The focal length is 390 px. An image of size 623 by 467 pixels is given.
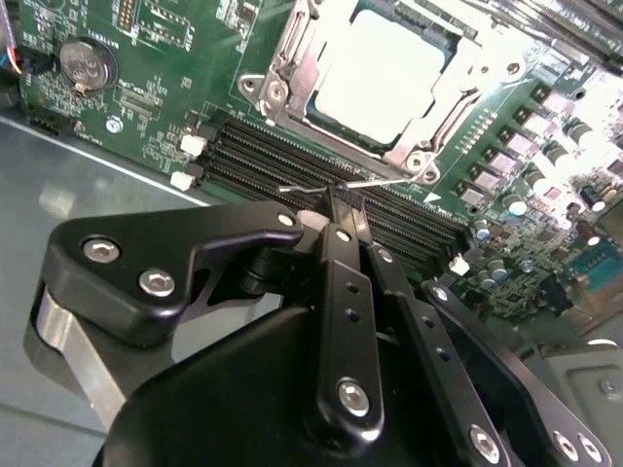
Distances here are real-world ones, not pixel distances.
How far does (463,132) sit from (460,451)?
0.473ft

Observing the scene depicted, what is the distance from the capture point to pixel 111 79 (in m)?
0.167

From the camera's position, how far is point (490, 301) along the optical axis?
236 millimetres

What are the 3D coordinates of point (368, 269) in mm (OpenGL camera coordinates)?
(18, -12, -119)

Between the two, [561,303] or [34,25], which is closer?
[34,25]

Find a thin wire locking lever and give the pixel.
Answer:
(369, 183)

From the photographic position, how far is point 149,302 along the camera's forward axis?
67 mm

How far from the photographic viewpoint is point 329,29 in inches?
5.73

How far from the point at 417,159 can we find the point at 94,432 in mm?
157

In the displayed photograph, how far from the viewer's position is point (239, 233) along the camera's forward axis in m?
0.097

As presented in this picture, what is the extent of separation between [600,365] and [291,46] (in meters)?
0.198

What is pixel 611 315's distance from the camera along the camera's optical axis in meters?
0.195

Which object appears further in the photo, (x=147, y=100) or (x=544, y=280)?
(x=544, y=280)

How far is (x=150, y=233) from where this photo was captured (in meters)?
0.082

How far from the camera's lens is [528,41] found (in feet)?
0.483

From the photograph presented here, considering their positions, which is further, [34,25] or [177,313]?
[34,25]

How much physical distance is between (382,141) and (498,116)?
5.2cm

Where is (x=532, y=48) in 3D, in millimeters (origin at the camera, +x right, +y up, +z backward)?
(87, 71, -149)

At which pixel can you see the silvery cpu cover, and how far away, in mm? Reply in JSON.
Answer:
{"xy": [293, 69], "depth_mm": 158}
